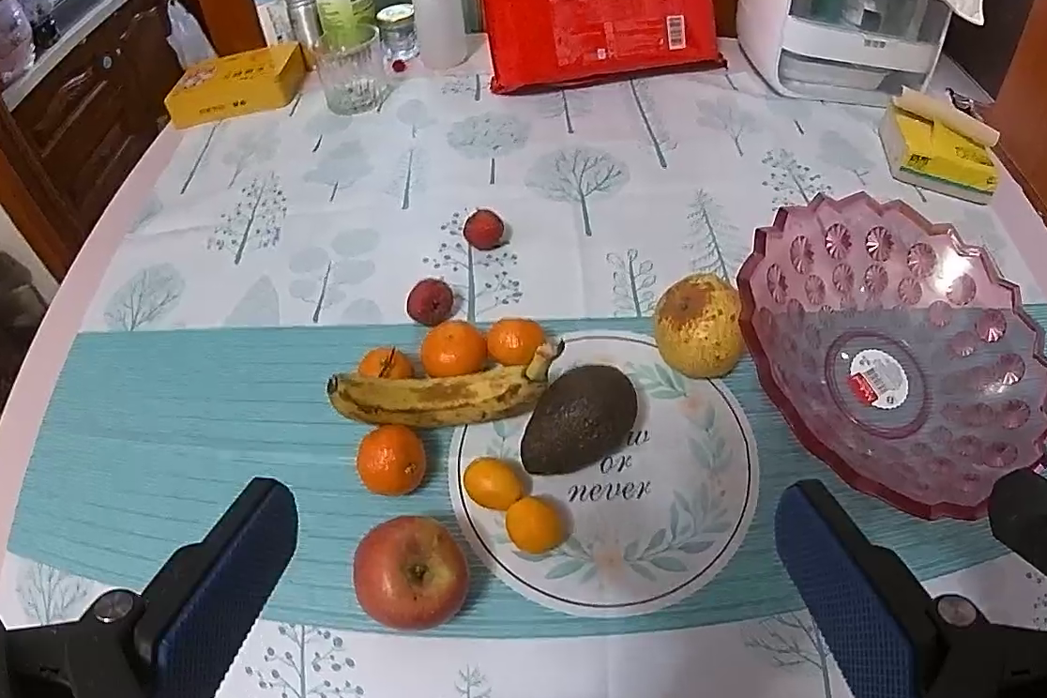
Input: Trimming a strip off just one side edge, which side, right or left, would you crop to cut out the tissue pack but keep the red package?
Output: right
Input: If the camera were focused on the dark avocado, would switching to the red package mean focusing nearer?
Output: no
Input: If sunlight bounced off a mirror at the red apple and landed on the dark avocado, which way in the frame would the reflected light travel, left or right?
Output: right
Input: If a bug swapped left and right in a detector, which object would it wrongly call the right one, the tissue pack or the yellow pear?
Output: the yellow pear
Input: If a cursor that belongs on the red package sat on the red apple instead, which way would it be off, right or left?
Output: left
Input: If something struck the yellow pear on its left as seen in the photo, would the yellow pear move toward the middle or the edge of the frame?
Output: the edge
